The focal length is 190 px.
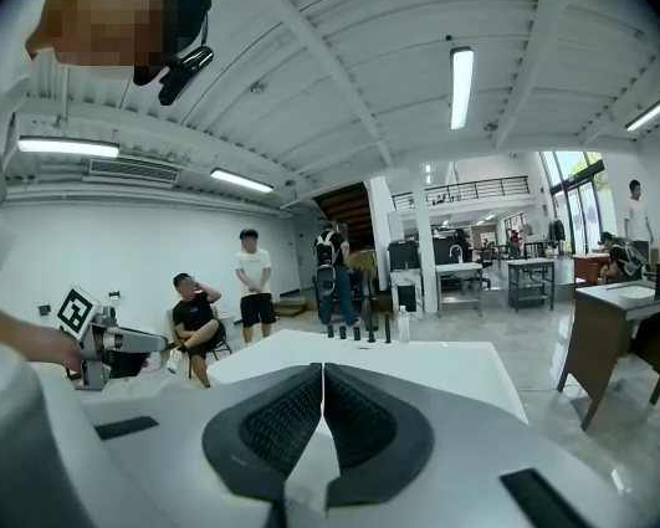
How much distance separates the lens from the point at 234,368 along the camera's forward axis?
97.9 centimetres

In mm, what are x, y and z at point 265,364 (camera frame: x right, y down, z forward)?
(-442, 688, 1138)

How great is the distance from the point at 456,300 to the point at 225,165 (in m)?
4.152

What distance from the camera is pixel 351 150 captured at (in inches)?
96.72

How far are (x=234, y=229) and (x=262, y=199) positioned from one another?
0.929 metres

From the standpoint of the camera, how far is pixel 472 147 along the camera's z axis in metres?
2.322

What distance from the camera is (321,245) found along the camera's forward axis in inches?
110.50

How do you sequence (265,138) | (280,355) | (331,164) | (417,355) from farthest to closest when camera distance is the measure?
(331,164)
(265,138)
(280,355)
(417,355)

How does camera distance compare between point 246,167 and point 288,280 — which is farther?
point 288,280

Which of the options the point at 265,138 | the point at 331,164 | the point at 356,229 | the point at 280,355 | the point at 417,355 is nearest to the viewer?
the point at 417,355

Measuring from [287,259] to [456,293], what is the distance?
3935 millimetres

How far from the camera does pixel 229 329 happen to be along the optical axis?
9.168ft

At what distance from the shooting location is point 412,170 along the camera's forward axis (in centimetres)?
283.8

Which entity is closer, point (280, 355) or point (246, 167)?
point (280, 355)

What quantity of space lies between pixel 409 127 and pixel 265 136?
1.937 m

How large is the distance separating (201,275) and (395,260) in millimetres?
3475

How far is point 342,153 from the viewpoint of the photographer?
254.4 centimetres

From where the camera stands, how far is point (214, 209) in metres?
3.114

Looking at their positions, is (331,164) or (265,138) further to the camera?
(331,164)

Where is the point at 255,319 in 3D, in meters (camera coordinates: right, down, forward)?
(-0.937, 0.700, 2.188)

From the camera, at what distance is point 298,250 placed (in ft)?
17.120

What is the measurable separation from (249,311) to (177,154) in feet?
7.582

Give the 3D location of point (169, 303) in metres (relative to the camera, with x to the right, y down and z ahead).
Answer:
(-2.493, 0.597, 2.326)
